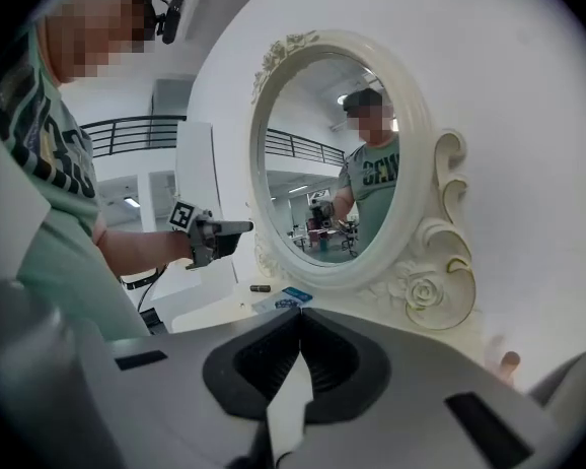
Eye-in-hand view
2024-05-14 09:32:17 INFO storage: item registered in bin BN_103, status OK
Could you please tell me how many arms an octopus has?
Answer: Eight arms
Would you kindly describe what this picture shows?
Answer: A person in a green T-shirt holds a gripper device beside an ornate cream oval mirror, with the jaws of another gripper in the foreground.
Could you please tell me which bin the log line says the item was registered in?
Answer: The item was registered in bin BN_103.
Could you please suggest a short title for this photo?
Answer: Ornate Mirror and Gripper
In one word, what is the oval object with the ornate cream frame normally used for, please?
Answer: Reflection
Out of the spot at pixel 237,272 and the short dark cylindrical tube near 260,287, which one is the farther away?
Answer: the spot at pixel 237,272
